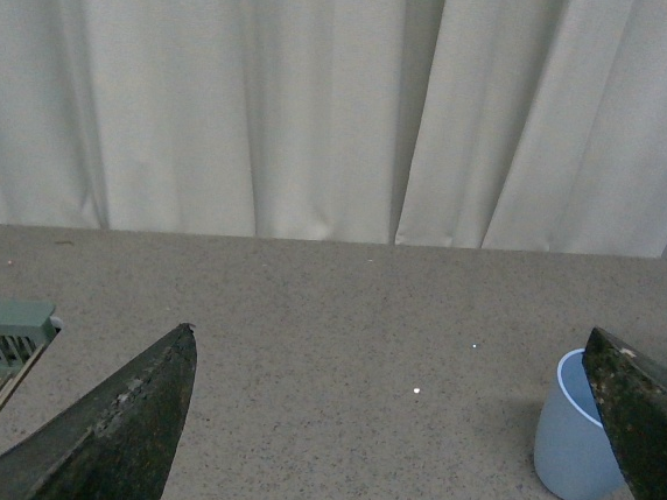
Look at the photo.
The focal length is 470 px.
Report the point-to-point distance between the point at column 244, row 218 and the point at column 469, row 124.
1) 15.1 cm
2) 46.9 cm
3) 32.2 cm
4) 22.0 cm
3

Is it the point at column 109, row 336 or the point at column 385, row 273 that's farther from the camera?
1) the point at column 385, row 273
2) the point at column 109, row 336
1

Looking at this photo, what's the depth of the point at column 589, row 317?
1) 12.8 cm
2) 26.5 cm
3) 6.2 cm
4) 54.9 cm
4

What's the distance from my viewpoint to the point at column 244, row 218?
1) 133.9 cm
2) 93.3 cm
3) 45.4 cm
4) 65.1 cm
4

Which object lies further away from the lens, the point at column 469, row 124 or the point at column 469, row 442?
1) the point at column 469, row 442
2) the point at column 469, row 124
2

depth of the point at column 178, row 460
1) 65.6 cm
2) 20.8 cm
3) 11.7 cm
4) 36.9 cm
4

